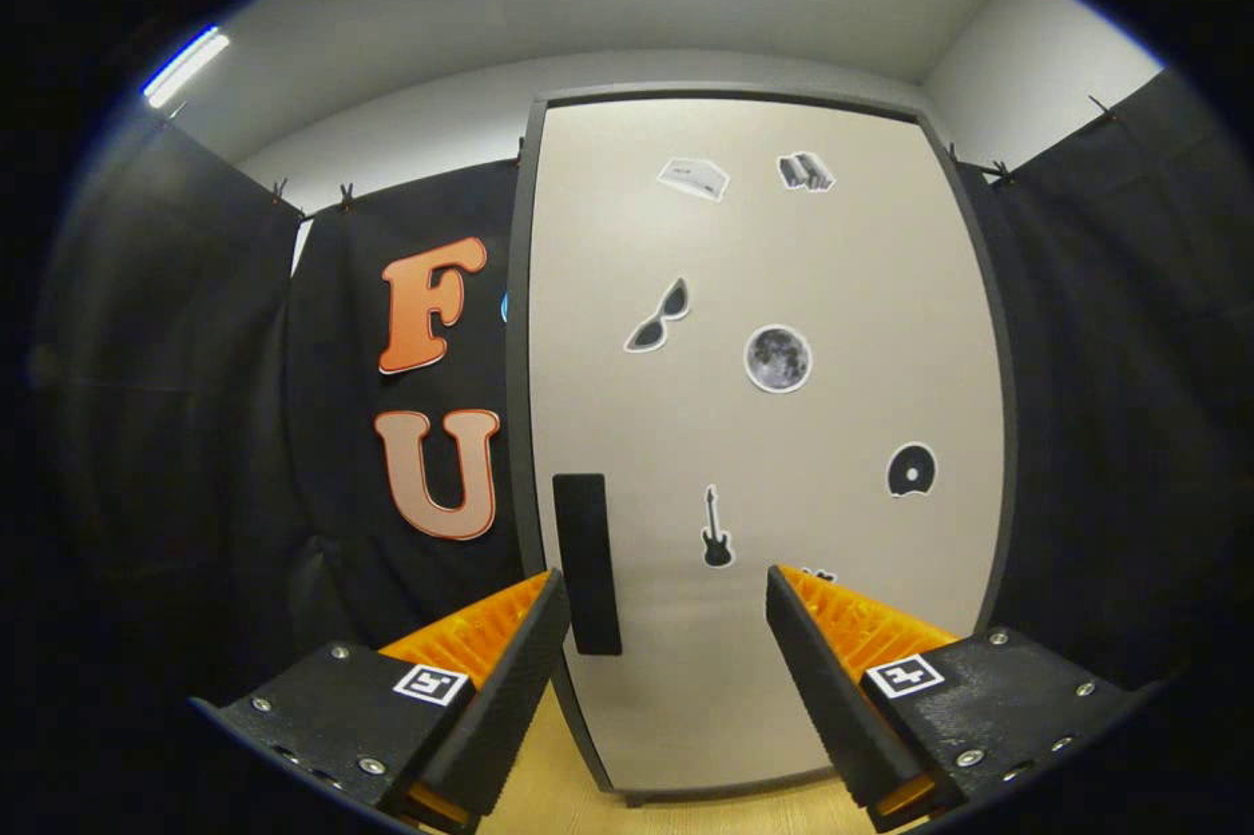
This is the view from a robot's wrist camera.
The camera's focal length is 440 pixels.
### From the viewpoint of someone looking back toward the camera, is the dark disc on their left or right?
left

### Dragging the dark disc to the left in the image: away from the centre or toward the centre?
toward the centre

